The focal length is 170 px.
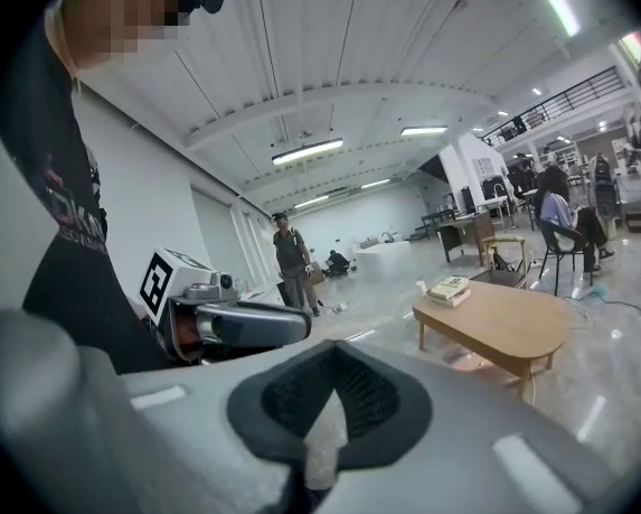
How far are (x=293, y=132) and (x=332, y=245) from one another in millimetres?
3128

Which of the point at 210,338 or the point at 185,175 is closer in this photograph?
the point at 210,338

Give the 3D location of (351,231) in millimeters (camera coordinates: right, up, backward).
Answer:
(910, 755, -4844)

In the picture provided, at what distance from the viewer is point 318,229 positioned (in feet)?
15.971

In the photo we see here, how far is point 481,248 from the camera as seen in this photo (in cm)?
186.7

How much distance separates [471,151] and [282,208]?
634.3cm

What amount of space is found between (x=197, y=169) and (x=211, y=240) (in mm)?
1121

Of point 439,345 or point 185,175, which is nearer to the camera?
point 439,345

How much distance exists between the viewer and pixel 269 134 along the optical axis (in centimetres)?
224.1

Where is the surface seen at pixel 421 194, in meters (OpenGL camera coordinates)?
(3.231, 2.049, -4.740)

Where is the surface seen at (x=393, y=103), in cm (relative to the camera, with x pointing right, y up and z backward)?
(114.7, 255.2, -206.7)

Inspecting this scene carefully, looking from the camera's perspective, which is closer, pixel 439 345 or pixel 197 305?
pixel 197 305

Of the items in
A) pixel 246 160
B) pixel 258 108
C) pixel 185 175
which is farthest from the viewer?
pixel 246 160

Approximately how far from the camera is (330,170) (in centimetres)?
417.5

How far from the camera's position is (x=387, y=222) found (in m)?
4.799

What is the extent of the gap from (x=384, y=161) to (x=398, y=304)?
169.52 inches

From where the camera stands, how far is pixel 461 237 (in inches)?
95.88

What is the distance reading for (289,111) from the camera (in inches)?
65.52

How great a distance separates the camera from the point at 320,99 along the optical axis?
1607 millimetres

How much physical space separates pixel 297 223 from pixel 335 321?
3296 mm

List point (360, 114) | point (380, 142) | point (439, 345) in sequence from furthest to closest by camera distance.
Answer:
point (380, 142) → point (360, 114) → point (439, 345)

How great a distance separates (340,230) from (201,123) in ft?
13.109

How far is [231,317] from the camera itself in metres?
0.139
